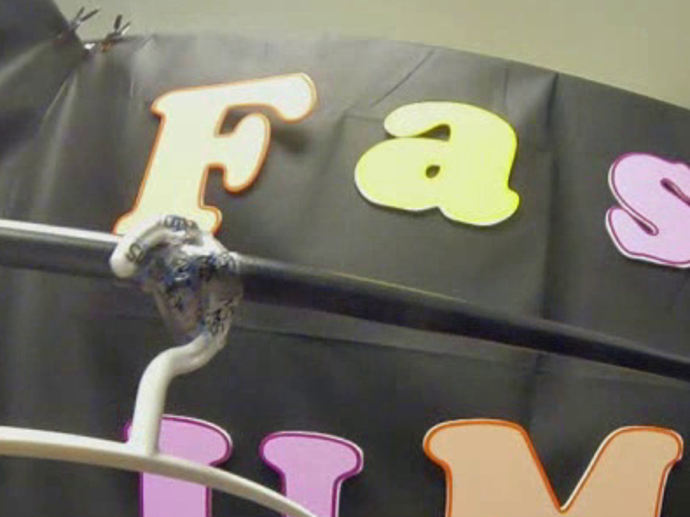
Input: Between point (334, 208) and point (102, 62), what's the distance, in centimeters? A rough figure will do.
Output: About 71 cm.
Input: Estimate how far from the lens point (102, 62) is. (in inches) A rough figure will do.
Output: About 40 in.
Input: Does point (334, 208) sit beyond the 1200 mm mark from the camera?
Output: No.
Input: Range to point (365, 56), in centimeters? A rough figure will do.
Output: About 88 cm.
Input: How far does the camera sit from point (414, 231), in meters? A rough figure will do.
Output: About 0.70 m.
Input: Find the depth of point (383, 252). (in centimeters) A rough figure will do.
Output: About 69 cm.
